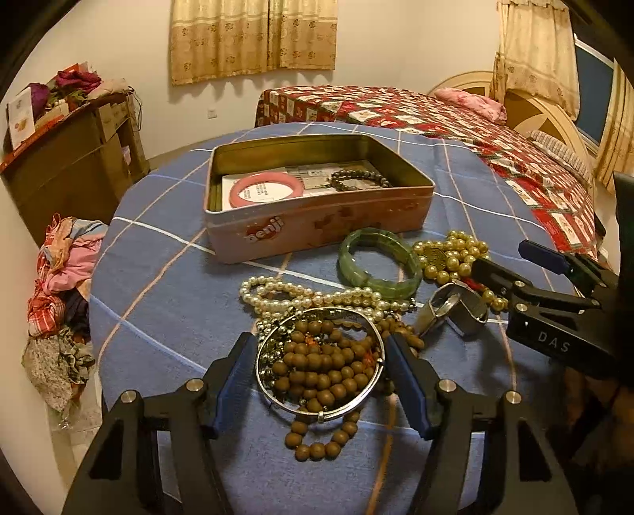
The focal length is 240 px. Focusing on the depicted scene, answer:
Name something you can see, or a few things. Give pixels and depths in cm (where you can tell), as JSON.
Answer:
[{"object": "pink bangle", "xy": [266, 189]}, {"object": "metal watch", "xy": [456, 307]}, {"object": "wooden cabinet", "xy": [67, 158]}, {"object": "pink tin", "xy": [317, 226], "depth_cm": 18.3}, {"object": "green bracelet", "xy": [379, 263]}, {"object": "dark bead bracelet", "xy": [359, 177]}]

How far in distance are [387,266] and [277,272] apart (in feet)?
0.279

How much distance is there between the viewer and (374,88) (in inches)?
50.63

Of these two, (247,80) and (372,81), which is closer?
(247,80)

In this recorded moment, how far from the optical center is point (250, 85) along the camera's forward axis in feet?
5.308

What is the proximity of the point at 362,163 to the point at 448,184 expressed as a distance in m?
0.130

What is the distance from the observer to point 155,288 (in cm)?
15.1

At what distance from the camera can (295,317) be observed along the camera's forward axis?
0.134 metres

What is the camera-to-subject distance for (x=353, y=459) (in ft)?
0.296

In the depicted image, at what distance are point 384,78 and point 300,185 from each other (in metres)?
2.922

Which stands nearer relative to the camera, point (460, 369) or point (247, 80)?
point (460, 369)

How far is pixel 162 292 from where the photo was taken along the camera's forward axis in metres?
0.149

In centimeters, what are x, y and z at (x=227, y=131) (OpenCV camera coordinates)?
(-84.8, -130.2, 185.1)

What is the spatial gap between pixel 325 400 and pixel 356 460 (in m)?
0.036

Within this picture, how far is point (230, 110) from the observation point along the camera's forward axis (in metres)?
1.706

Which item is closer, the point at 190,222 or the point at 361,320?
the point at 361,320

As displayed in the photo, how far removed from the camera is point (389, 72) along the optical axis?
2.026 metres

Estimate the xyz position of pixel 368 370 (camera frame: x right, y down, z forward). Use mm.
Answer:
(24, 47, 110)
